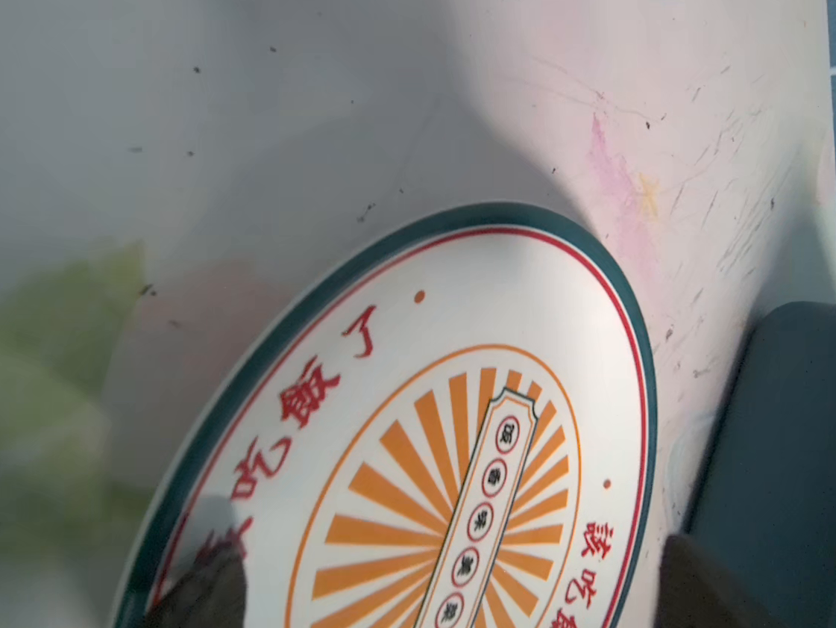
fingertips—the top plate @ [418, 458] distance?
The fingertips are 41 mm from the top plate @ [418, 458].

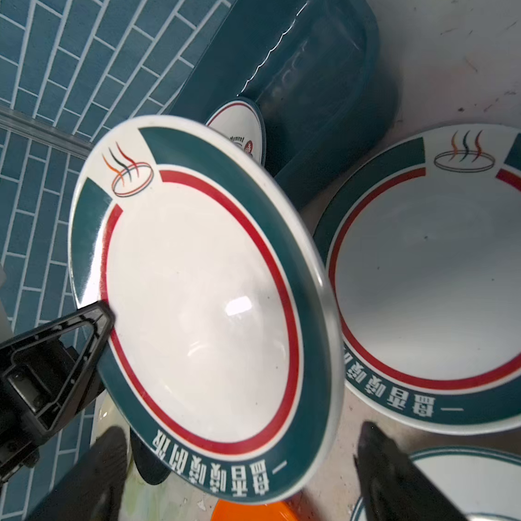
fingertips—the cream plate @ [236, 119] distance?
The fingertips are 372 mm from the cream plate @ [236, 119].

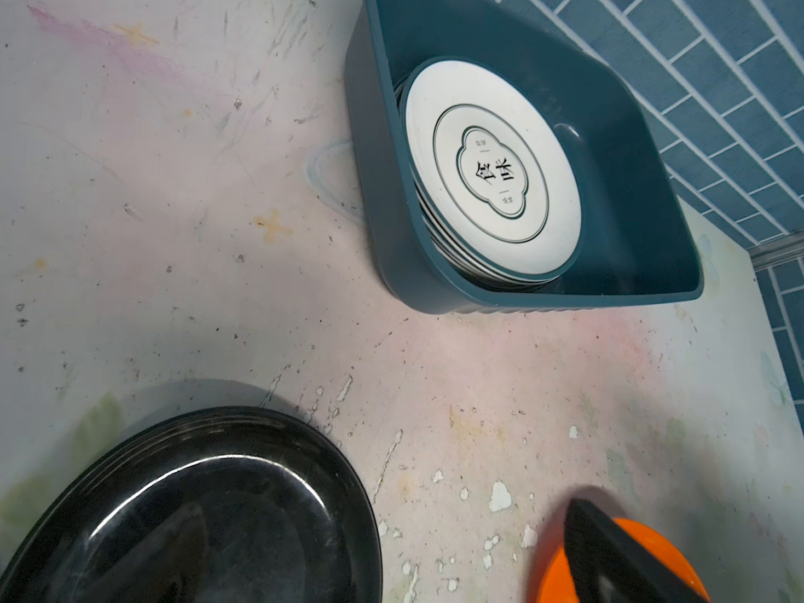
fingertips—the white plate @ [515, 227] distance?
The fingertips are 226 mm from the white plate @ [515, 227].

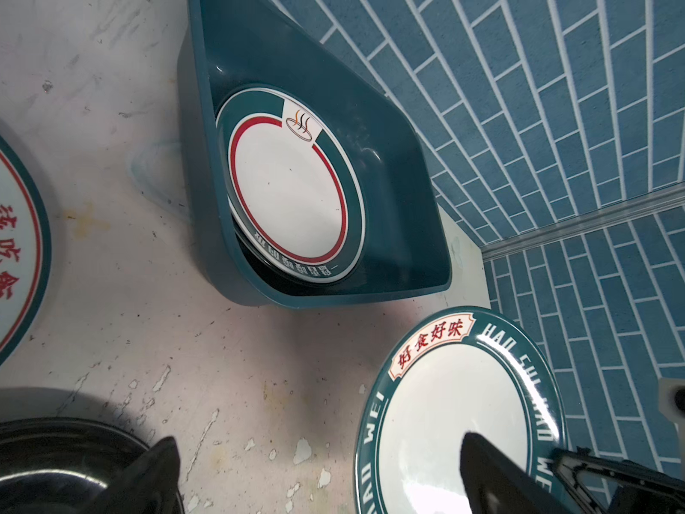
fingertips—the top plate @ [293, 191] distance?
The fingertips are 249 mm from the top plate @ [293, 191].

